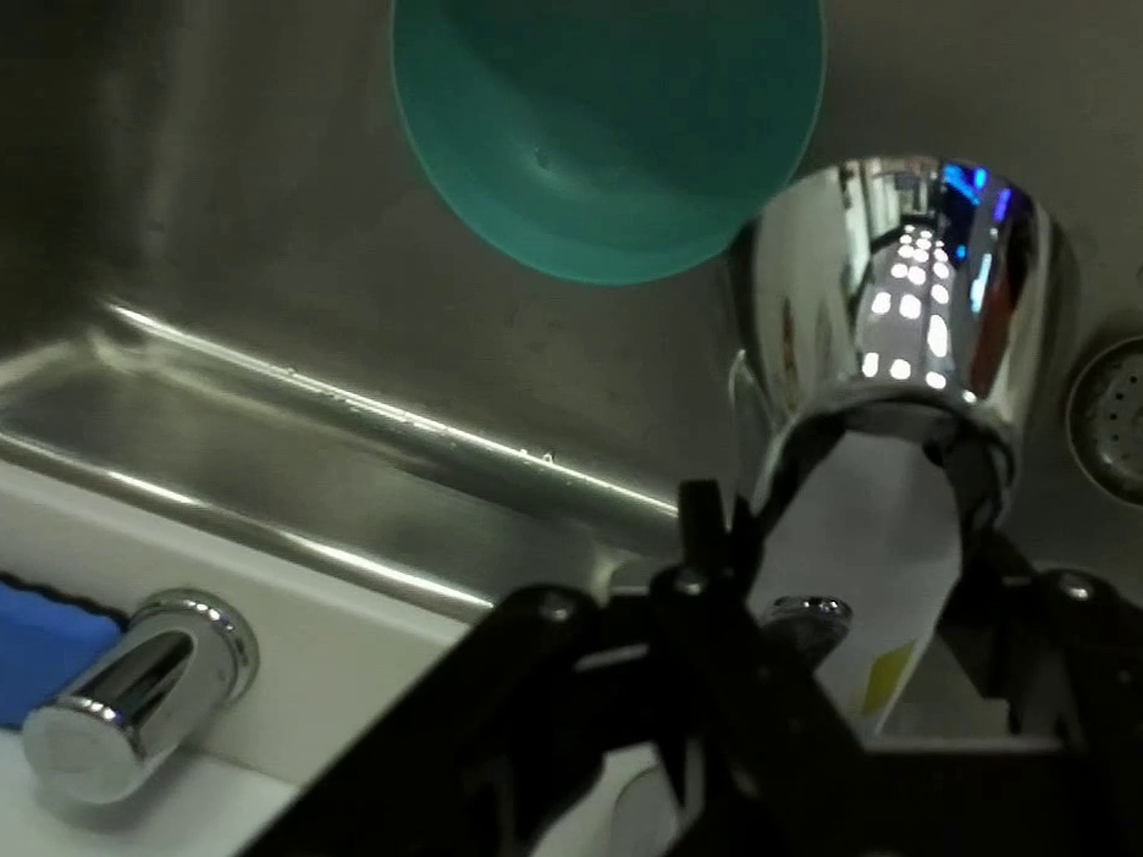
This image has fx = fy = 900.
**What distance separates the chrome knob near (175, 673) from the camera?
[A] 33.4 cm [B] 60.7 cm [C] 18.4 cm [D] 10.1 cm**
A

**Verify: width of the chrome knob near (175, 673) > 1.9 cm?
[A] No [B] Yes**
B

